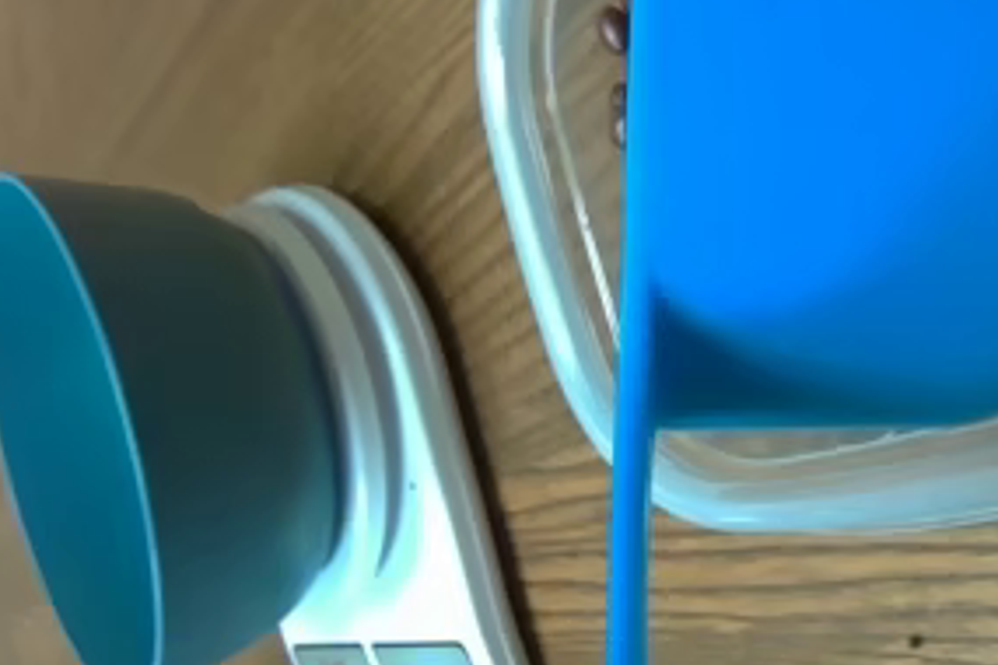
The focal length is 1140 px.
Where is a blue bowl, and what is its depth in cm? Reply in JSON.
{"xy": [159, 400], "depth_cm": 29.0}
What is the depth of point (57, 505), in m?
0.414
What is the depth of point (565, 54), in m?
0.197
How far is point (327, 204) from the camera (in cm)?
36.6
